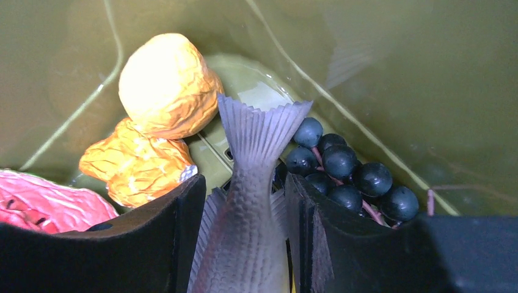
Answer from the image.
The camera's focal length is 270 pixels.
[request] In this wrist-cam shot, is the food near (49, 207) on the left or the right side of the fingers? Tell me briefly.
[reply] Compared with the jaws, the food near (49, 207) is off to the left.
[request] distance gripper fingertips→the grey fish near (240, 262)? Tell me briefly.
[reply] From the end effector fingertips to the grey fish near (240, 262) it is 44 millimeters.
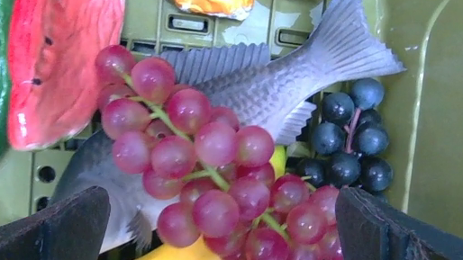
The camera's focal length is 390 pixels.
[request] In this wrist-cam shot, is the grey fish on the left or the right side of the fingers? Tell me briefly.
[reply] Compared with the jaws, the grey fish is off to the right.
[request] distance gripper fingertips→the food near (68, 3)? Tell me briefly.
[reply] From the end effector fingertips to the food near (68, 3) it is 108 millimeters.
